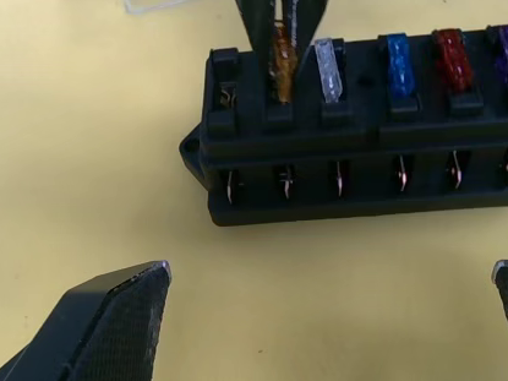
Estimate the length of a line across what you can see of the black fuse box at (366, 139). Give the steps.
True span ≈ 4.9 cm
Edge pixels: (360, 42), (372, 215)
Span in the image = √((372 − 360)² + (215 − 42)²) = 173 px
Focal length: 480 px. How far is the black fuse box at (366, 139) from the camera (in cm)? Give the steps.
Distance = focal length × true span ÷ span in the image = 480 × 4.9 ÷ 173 = 13.6 cm
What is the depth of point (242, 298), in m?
0.139
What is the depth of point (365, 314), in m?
0.133
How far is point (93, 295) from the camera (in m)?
0.074
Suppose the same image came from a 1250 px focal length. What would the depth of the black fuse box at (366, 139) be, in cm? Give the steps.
Distance = focal length × true span ÷ span in the image = 1250 × 4.9 ÷ 173 = 35.4 cm
